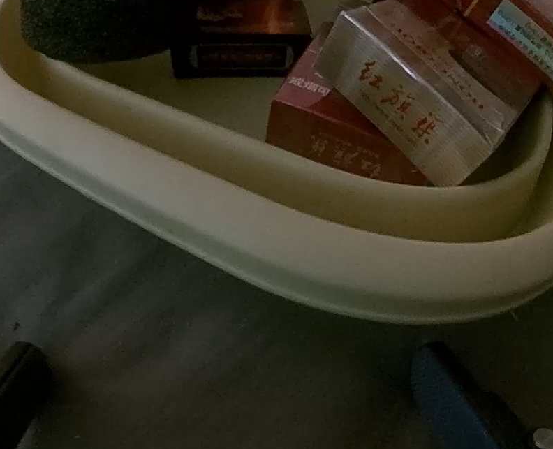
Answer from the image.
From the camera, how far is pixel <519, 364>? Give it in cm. It's about 11.8cm away.
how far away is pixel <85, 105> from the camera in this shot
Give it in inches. Maybe 3.9in.
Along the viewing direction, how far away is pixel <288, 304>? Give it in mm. It's roughly 123mm from the lens.
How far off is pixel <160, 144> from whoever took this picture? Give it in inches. The camera is 3.6in from pixel <160, 144>.
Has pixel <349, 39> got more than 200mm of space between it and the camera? No.
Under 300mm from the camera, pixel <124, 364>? Yes.
